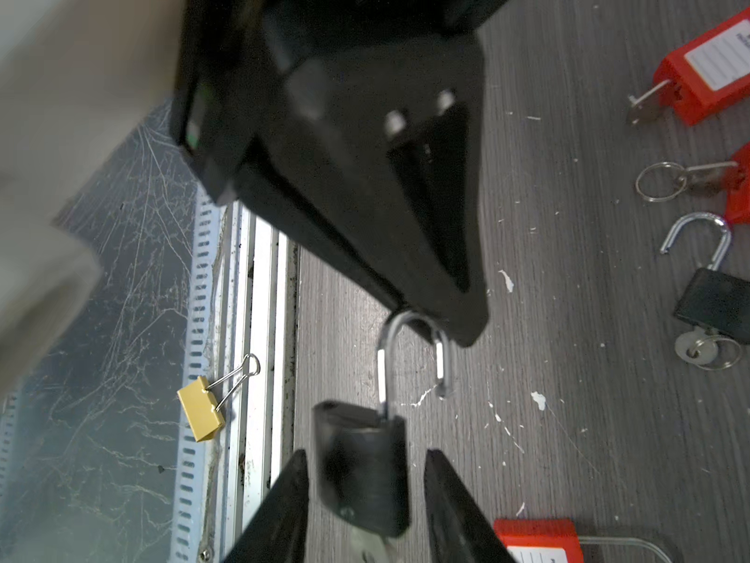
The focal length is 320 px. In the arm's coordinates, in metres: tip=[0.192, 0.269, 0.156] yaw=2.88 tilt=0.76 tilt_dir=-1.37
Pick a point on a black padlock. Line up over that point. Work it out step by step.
Black padlock: at (360, 468)
Spot straight below the gripper: (365, 464)
Gap right in the image ≈ 0.003 m
Gap up in the image ≈ 0.002 m
Image right, in the arm's axes = (cos(yaw), sin(yaw)) = (cos(2.88), sin(2.88)) = (-0.966, 0.259)
Image up, in the arm's axes = (-sin(yaw), cos(yaw)) = (-0.259, -0.966)
Move = gap right × image right + gap up × image up = 0.003 × (-0.966, 0.259) + 0.002 × (-0.259, -0.966) = (-0.003, -0.001) m
New position = tip + move = (0.192, 0.269) + (-0.003, -0.001) = (0.189, 0.268) m
Length of the move = √((-0.003)² + (-0.001)²) = 0.003 m
Lined up already (within 0.02 m)? 0.003 < 0.02, so yes
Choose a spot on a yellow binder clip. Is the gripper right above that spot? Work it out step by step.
Yellow binder clip: at (202, 409)
Spot straight below the gripper: (365, 464)
Gap right in the image ≈ -0.220 m
Gap up in the image ≈ -0.017 m (measured in the arm's xy plane; from this camera angle, the point appears above the landing spot)
Image right, in the arm's axes = (cos(yaw), sin(yaw)) = (cos(2.88), sin(2.88)) = (-0.966, 0.259)
Image up, in the arm's axes = (-sin(yaw), cos(yaw)) = (-0.259, -0.966)
Move = gap right × image right + gap up × image up = -0.220 × (-0.966, 0.259) + (-0.017) × (-0.259, -0.966) = (0.217, -0.041) m
New position = tip + move = (0.192, 0.269) + (0.217, -0.041) = (0.409, 0.228) m
Length of the move = √(0.217² + (-0.041)²) = 0.221 m
Lined up (within 0.02 m)? 0.221 ≥ 0.02, so no
